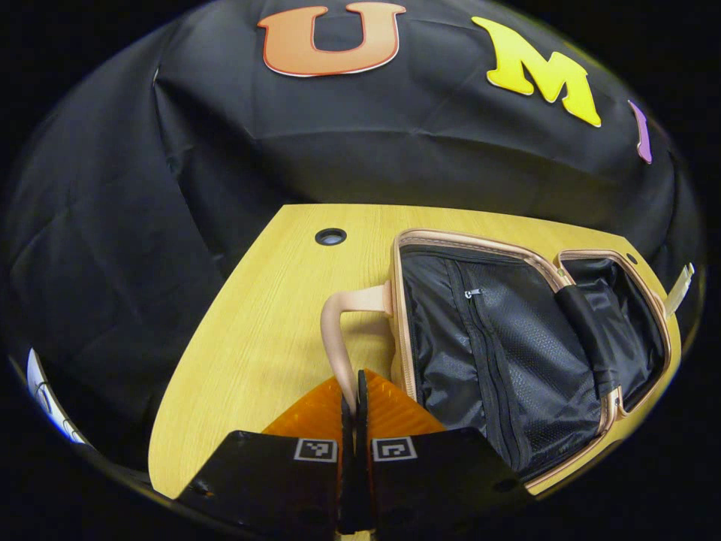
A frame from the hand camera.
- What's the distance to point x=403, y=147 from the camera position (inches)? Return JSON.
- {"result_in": 14.7}
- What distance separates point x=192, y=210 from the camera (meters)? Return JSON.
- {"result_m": 0.430}
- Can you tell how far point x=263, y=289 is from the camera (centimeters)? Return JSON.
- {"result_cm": 28.2}
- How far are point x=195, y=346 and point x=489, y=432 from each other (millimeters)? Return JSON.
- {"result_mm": 296}
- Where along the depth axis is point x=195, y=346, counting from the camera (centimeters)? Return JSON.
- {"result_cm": 20.8}
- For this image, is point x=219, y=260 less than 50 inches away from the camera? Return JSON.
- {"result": true}
